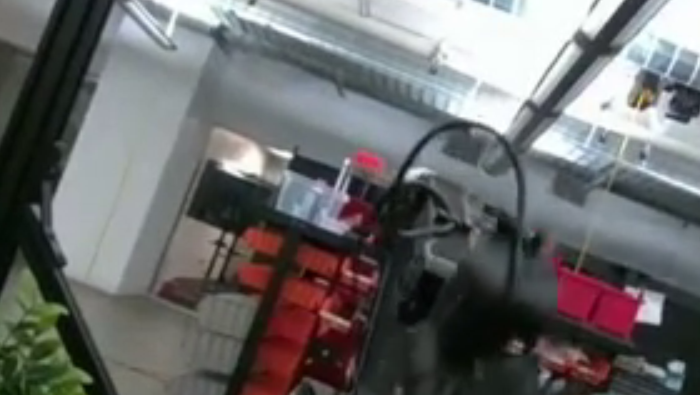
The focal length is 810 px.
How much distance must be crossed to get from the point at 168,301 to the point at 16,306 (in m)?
4.374

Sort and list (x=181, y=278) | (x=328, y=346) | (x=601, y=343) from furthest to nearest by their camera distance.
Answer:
1. (x=181, y=278)
2. (x=328, y=346)
3. (x=601, y=343)

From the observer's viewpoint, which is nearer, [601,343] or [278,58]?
[601,343]

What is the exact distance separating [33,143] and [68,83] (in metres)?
0.062

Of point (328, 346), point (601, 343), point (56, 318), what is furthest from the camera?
point (328, 346)

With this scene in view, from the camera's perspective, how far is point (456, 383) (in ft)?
1.483

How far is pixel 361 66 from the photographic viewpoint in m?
5.016

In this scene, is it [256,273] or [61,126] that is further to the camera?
[256,273]

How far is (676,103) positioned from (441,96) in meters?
1.346

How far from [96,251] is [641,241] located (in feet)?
10.847

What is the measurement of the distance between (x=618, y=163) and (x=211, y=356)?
2.822 meters

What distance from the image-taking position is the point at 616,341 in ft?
7.816

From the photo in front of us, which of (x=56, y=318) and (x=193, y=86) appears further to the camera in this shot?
(x=193, y=86)

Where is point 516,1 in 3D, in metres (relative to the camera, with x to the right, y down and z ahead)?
(0.805, -0.936, 3.957)

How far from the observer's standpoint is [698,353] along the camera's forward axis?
4.277 meters

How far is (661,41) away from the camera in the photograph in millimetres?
3938

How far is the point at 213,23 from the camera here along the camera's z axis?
16.974 ft

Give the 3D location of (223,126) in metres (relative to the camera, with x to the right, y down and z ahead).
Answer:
(-0.771, -0.427, 5.112)

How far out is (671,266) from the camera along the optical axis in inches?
183.51

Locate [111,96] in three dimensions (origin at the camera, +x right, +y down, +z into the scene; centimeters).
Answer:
(-148.2, -61.7, 522.5)

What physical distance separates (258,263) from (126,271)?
2.254 meters

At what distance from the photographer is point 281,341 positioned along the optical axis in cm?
284.9

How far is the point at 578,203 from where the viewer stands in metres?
4.773
